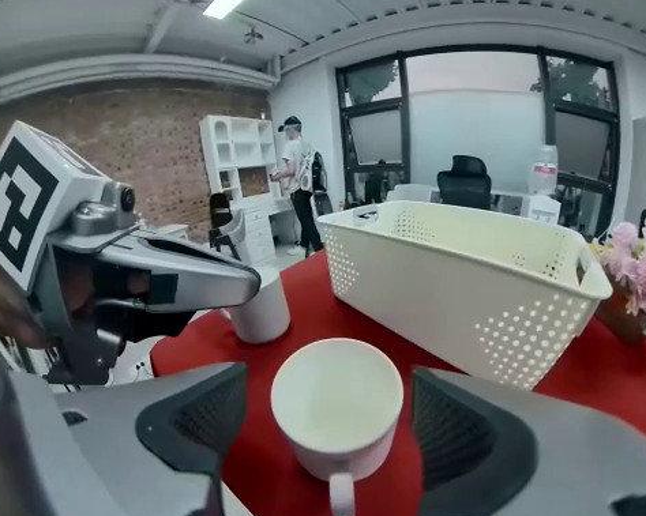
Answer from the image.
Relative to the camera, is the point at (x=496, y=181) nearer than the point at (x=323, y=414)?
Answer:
No.
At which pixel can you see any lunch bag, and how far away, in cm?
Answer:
This photo doesn't show any lunch bag.
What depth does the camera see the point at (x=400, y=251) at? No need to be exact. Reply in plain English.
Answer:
Looks like 21 centimetres.
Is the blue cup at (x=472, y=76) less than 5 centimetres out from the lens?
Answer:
The camera can't see the blue cup from here.
